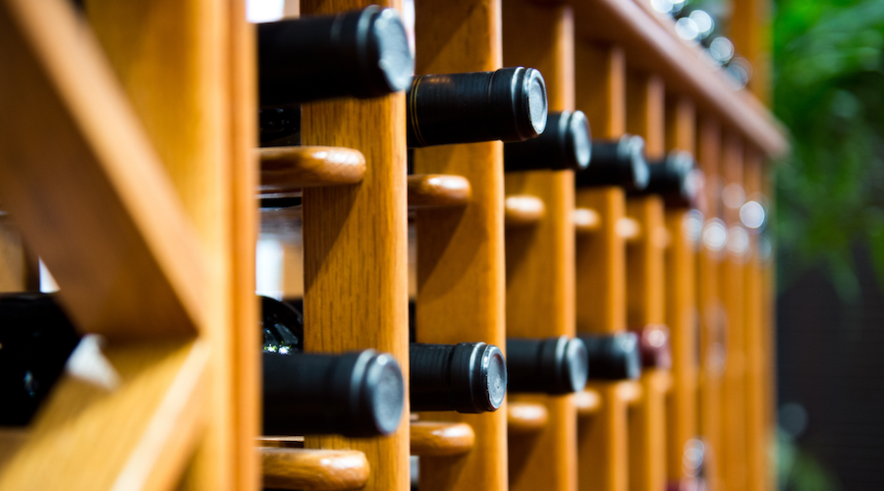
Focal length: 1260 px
For the curved wooden rail at pixel [308, 167], the width is 15 mm.
In the depth comparison of the curved wooden rail at pixel [308, 167] and the wooden divider at pixel [682, 303], the closer one is the curved wooden rail.
Given the wine bottle at pixel [427, 369] and the dark glass bottle at pixel [334, 56], the farther one from the lens is the wine bottle.
